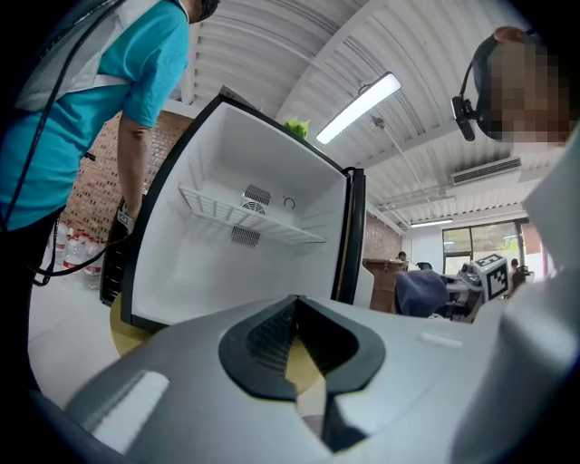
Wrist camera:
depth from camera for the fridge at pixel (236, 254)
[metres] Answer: Maybe 0.404 m.
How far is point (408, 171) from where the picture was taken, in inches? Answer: Approximately 81.5 in.
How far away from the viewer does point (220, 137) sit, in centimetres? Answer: Around 28.9 cm.
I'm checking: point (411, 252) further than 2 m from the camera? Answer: Yep
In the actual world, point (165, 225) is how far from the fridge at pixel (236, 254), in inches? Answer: About 9.4 in apart.
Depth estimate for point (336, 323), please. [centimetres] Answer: Its depth is about 6.6 cm.
